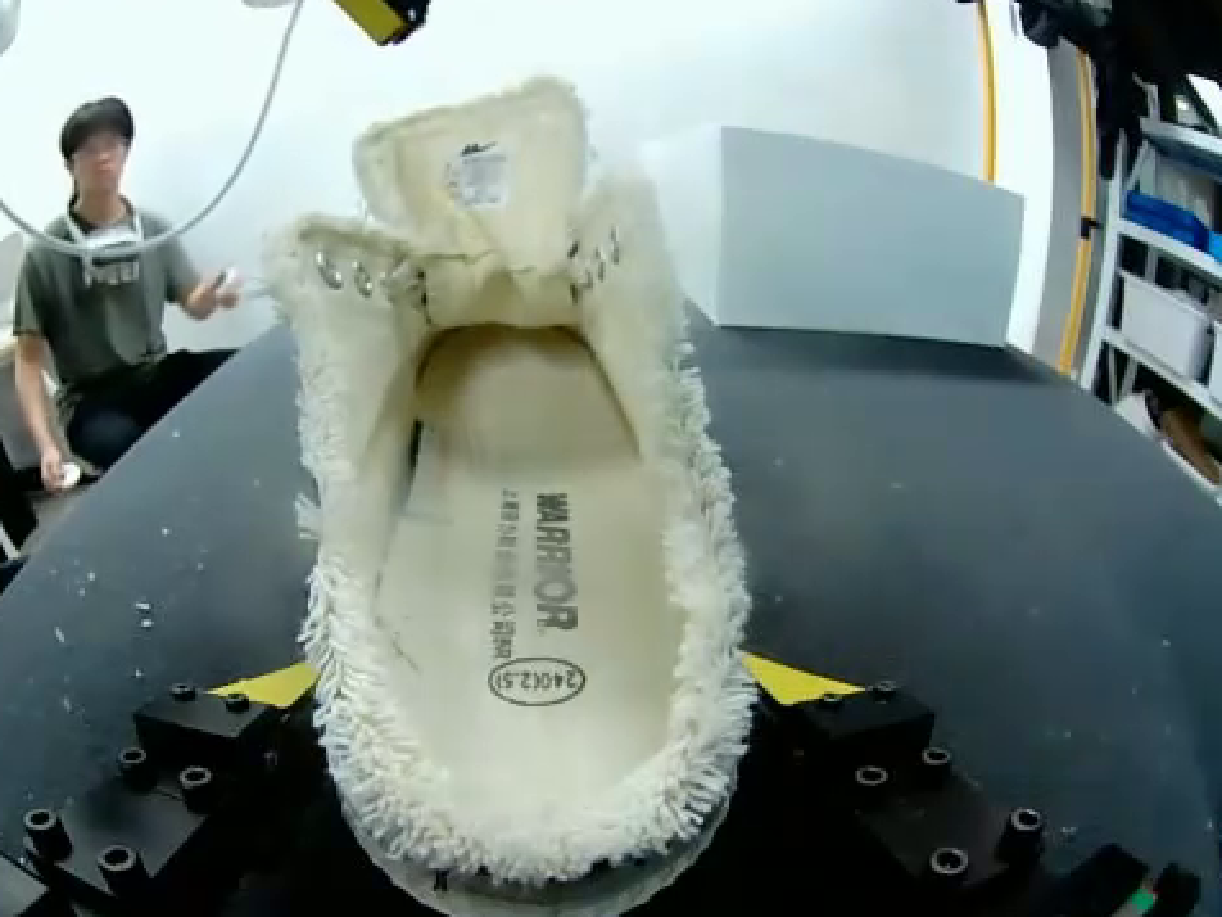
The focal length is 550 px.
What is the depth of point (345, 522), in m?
0.09
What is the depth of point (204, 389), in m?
0.31
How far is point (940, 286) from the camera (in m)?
0.32
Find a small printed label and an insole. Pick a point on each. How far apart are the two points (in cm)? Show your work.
Small printed label: pixel (527, 681), depth ≈ 9.9 cm
Insole: pixel (527, 617), depth ≈ 11.3 cm
Difference across the image ≈ 0.9 cm
Depth difference = 11.3 - 9.9 = 1.4 cm
Straight-line distance = √(difference across the image² + depth difference²) = √(0.9² + 1.4²) = 1.7 cm
